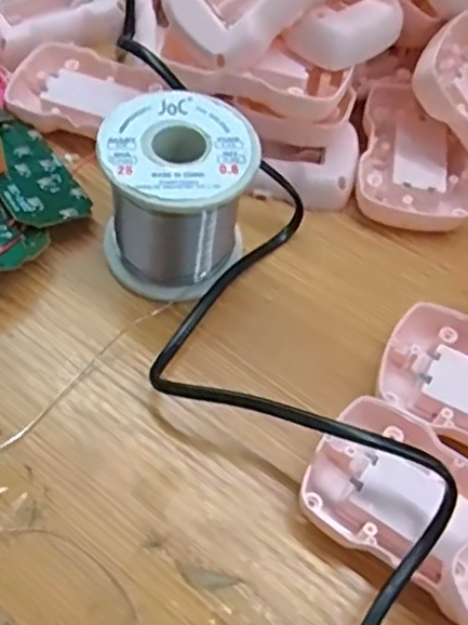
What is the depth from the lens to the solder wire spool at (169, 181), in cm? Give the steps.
Edge pixels: (178, 89), (178, 300)
Actual size across the line of sight ~ 8.9 cm
Size in pixels = 300 - 89 = 211 px
Focal length ~ 700 px
Depth = focal length * actual size / size in pixels = 700 * 8.9 / 211 = 29.5 cm
